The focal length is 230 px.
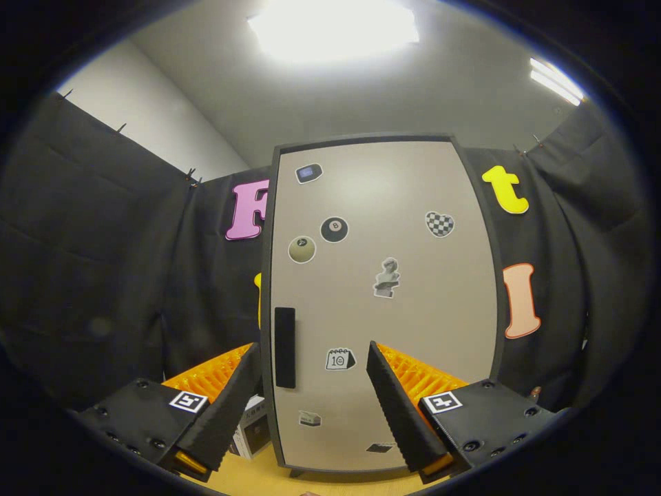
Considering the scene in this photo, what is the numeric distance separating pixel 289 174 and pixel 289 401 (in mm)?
452

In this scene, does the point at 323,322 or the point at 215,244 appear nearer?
the point at 323,322

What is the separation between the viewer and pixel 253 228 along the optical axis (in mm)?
893

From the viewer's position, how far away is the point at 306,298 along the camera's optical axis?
320mm

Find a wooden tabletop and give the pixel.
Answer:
[259,479]

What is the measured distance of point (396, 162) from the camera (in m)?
0.364

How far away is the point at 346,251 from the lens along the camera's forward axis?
332mm

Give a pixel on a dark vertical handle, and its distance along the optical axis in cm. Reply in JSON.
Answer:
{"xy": [284, 346], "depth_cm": 28.9}

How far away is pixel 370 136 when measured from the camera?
39.8 cm

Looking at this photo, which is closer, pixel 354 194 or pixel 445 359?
pixel 445 359

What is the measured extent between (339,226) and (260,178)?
0.813 m

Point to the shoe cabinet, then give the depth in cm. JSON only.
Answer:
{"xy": [418, 275], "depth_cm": 30.0}

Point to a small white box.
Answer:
(251, 430)

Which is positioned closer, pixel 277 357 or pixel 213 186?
pixel 277 357

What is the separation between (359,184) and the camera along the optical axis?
0.364 metres

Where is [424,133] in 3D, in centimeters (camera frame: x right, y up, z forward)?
(19.2, 26.7, 37.4)

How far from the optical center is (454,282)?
0.285 meters

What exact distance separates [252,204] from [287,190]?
0.615 metres

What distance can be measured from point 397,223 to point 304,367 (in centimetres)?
28.3

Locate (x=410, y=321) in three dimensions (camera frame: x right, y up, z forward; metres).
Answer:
(0.112, -0.114, 0.283)

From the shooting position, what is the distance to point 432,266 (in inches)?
11.78
